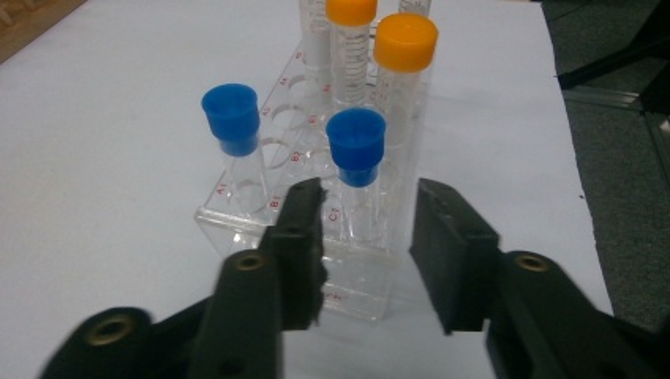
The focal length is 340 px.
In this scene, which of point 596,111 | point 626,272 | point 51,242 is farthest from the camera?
point 596,111

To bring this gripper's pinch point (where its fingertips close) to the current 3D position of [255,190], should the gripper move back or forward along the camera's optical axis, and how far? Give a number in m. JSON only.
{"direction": "forward", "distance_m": 0.020}

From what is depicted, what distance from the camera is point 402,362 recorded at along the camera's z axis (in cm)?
16.5

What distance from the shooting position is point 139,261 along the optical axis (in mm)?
199

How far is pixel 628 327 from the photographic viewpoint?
0.06 m

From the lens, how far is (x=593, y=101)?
46.00 inches

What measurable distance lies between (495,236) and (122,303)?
19.3cm

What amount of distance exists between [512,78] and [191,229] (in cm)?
27.5

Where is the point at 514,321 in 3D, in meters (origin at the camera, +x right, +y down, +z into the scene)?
(0.032, 0.024, 0.061)

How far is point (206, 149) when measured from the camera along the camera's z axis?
0.815ft

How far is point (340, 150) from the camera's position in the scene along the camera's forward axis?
0.283ft

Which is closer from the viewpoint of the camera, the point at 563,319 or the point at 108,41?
the point at 563,319

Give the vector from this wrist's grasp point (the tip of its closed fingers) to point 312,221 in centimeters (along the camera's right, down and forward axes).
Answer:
(-1.4, 0.1, -3.3)

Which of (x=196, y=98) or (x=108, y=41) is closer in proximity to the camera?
(x=196, y=98)

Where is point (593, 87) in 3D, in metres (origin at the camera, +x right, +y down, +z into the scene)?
(0.915, -0.359, 1.205)

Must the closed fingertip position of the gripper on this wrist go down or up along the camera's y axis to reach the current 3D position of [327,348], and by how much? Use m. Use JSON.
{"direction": "down", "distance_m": 0.072}

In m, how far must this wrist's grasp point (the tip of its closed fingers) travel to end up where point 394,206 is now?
0.03

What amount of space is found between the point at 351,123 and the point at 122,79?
0.966 ft

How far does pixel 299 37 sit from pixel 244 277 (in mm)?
311

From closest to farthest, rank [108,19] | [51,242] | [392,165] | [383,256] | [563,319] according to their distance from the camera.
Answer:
[563,319] < [383,256] < [392,165] < [51,242] < [108,19]

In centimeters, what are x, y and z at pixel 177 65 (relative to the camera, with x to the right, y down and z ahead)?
(-14.1, -11.2, 30.9)

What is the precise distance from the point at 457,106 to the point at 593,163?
3.344 ft

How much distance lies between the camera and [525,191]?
220mm

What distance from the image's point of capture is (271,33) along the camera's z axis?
1.098 feet

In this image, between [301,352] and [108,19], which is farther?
[108,19]

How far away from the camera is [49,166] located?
0.24m

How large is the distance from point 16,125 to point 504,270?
35.3 cm
